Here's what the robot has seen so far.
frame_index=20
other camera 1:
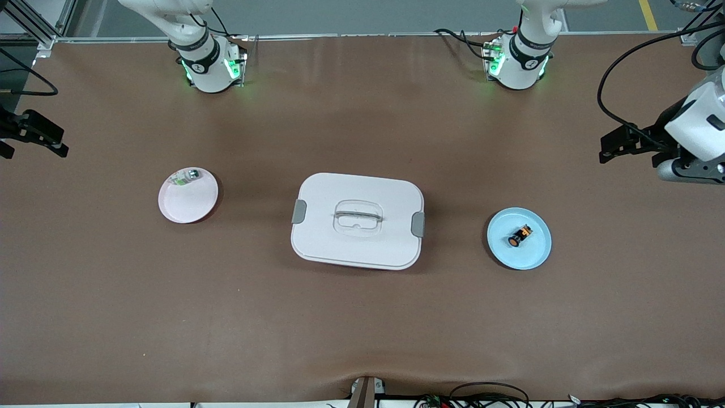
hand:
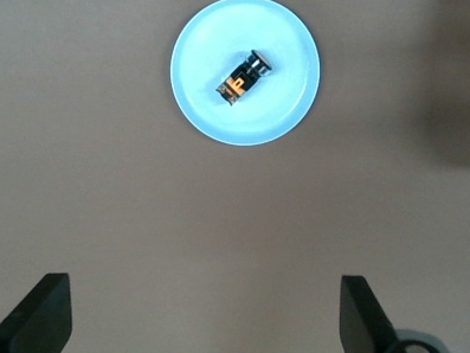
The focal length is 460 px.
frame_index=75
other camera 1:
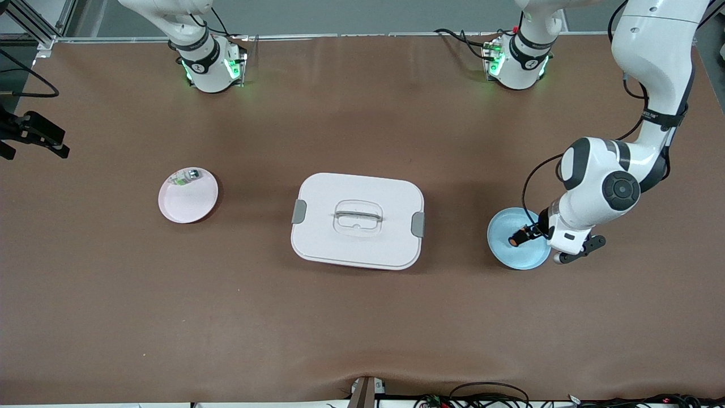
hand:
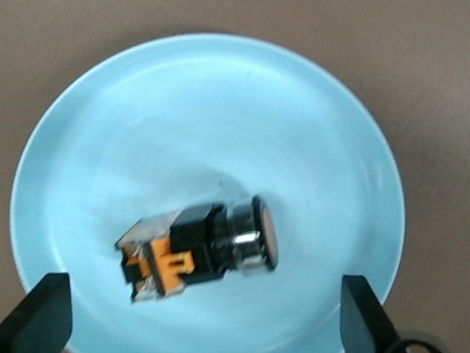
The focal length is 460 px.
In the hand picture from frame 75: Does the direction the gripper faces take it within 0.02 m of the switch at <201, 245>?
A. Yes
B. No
A
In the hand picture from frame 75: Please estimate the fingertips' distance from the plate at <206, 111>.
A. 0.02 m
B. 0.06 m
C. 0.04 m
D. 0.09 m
D
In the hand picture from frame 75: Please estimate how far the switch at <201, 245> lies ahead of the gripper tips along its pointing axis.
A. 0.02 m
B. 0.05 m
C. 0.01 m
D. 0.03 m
D
